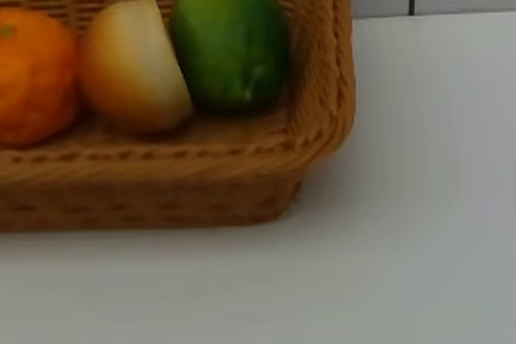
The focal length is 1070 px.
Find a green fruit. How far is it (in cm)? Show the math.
Location: (228, 22)
Edges: (177, 56), (287, 28)
Apparent size = √((287 − 177)² + (56 − 28)²) = 114 px
True size ≈ 5.9 cm
Depth = focal length × true size / apparent size = 1070 × 5.9 / 114 = 55.4 cm
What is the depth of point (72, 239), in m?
0.518
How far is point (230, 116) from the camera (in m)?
0.558
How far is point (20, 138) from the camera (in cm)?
54.2
